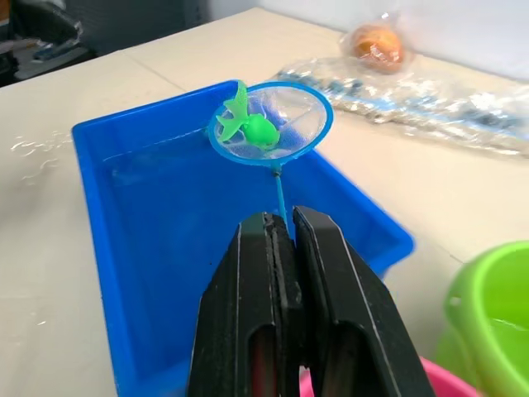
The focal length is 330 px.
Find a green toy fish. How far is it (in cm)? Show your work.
Pixel: (261, 134)
Endpoints: (219, 140), (256, 113)
Size in pixels = √((256 - 219)² + (140 - 113)²) = 46 px
Actual size ≈ 2.6 cm
Depth = focal length · actual size / size in pixels = 330 · 2.6 / 46 = 18.7 cm
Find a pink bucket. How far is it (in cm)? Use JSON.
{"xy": [447, 385], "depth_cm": 14.5}
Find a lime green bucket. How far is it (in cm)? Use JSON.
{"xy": [483, 346], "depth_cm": 15.2}
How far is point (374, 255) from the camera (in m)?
0.23
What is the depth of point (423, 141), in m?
0.41
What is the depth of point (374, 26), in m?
0.58
